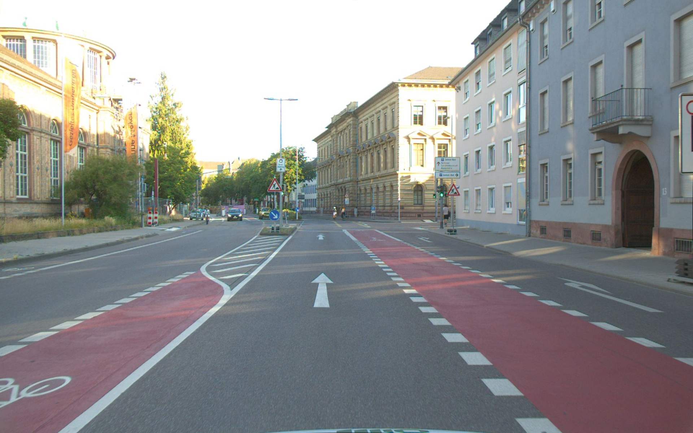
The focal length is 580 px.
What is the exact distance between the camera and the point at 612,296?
10.6 metres

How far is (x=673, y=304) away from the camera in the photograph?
9.82m

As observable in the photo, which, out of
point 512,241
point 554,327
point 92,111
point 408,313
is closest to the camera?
point 554,327

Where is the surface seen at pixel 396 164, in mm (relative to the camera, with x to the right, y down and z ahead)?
(5656, -5860, 74013)

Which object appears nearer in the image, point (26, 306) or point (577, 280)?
point (26, 306)

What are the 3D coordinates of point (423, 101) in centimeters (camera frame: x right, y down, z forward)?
(899, -1332, 7298)

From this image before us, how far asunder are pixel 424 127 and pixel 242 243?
173 feet

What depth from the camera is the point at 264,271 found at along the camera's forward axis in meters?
13.5

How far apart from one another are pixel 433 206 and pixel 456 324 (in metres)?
66.0

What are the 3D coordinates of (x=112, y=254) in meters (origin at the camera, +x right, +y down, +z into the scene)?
(-8.21, 1.35, 19.93)

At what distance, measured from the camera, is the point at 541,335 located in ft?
23.1

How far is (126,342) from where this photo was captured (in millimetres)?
6449

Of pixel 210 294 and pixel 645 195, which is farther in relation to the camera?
pixel 645 195

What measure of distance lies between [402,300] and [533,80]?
24191mm

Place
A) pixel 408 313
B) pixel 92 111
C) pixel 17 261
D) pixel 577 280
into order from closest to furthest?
pixel 408 313 → pixel 577 280 → pixel 17 261 → pixel 92 111

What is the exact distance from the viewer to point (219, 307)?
343 inches

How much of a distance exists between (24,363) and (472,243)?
886 inches

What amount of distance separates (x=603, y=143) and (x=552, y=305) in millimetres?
15463

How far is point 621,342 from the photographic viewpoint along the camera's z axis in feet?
21.9

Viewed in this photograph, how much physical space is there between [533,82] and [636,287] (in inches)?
814

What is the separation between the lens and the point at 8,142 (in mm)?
19592

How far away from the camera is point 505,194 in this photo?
35.5 meters
